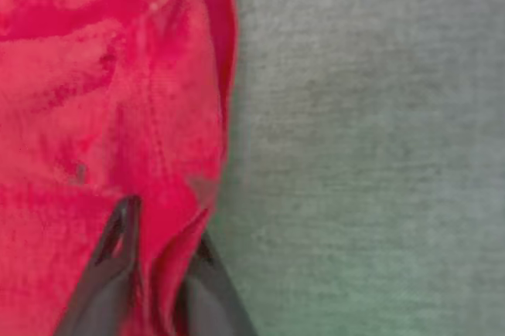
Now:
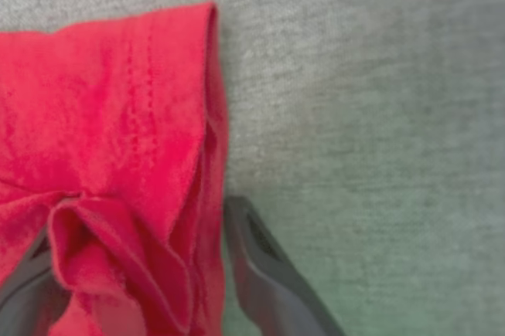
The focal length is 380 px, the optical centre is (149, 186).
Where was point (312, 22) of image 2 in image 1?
[361, 254]
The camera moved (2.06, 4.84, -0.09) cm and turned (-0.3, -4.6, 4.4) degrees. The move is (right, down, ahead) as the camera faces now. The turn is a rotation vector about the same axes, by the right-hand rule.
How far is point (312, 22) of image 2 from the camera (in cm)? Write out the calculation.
In image 1: (361, 254)
Lens distortion: small
Corrected for the turn = (361, 254) rotated by (0.3, 4.6, -4.4) degrees = (408, 237)
Shift in y = 237 − 22 = 215 px
Pixels from centre = 237 − 186 = 51 px
Depth = (focal length × move down − pixels from centre × move ahead) ÷ shift = (380 × 4.84 − 51 × (-0.09)) ÷ 215 = (1839.2 − (-4.59)) ÷ 215 = 1843.79 ÷ 215 = 8.6 cm
